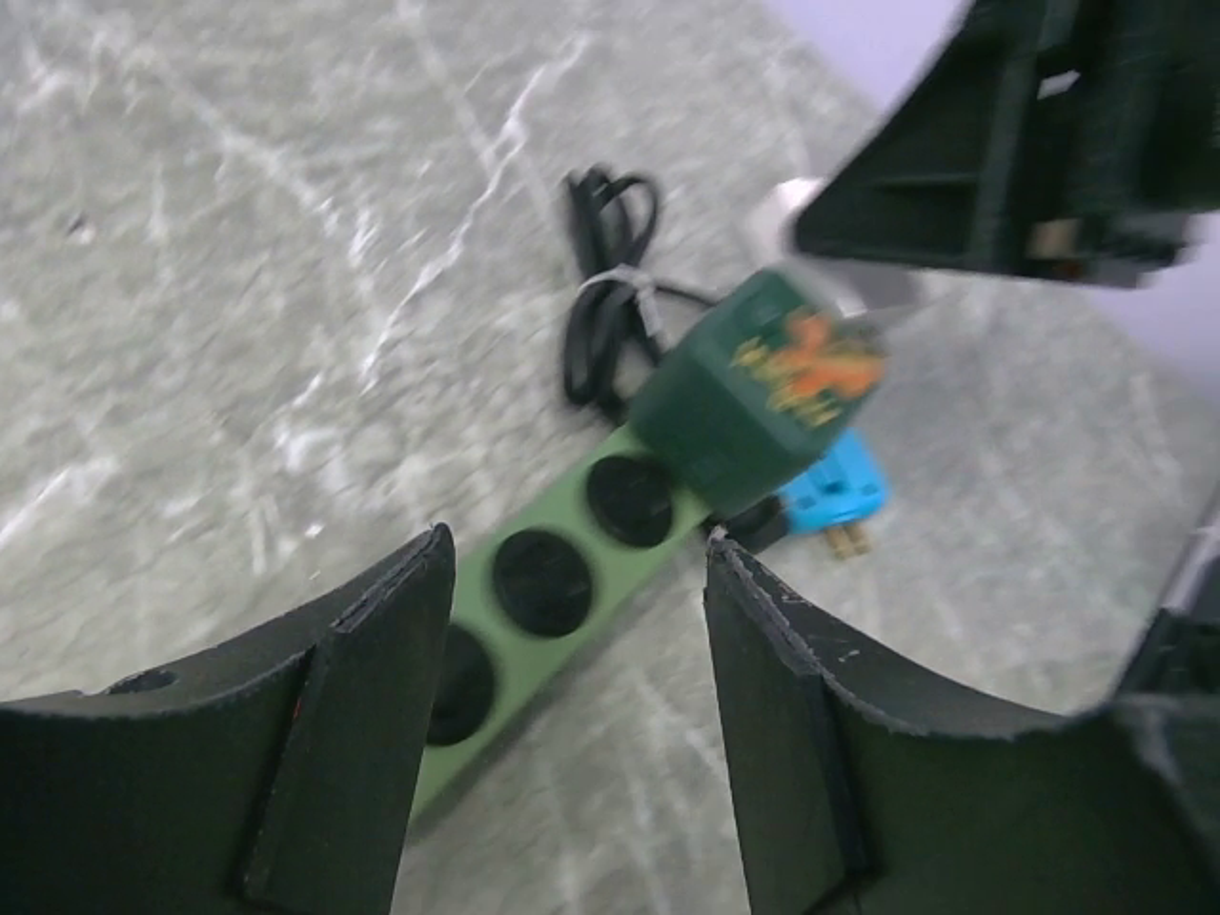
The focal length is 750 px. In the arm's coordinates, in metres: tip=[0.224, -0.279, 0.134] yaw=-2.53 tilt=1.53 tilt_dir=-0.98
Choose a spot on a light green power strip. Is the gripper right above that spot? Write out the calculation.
Light green power strip: pixel (527, 662)
Spot straight below the gripper: (479, 694)
Offset right in the image ≈ 0.013 m
Offset up in the image ≈ 0.012 m
Image right, in the arm's axes = (cos(yaw), sin(yaw)) = (cos(-2.53), sin(-2.53)) = (-0.819, -0.574)
Image up, in the arm's axes = (-sin(yaw), cos(yaw)) = (0.574, -0.819)
Move = offset right · image right + offset up · image up = 0.013 · (-0.819, -0.574) + 0.012 · (0.574, -0.819) = (-0.004, -0.017) m
Target = tip + move = (0.224, -0.279) + (-0.004, -0.017) = (0.220, -0.296) m
Length of the move = √((-0.004)² + (-0.017)²) = 0.017 m
Lined up (within 0.02 m)? 0.017 < 0.02, so yes
